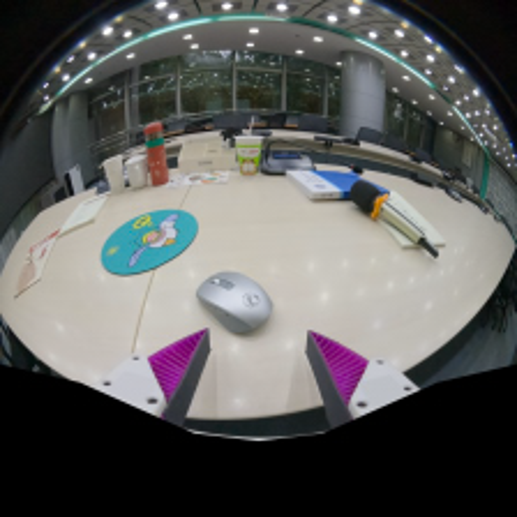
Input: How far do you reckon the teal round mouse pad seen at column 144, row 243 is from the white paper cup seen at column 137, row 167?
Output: Approximately 38.6cm.
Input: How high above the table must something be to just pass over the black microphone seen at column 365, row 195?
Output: Approximately 6.7cm.
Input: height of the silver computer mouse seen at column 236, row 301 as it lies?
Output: Approximately 3.4cm.
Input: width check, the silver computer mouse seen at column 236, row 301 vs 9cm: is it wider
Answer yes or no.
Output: No.
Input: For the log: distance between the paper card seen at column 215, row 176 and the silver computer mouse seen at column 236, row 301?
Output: Approximately 54.2cm.
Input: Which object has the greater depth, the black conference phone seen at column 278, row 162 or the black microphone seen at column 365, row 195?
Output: The black conference phone.
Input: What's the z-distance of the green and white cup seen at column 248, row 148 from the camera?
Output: Approximately 55.6cm.
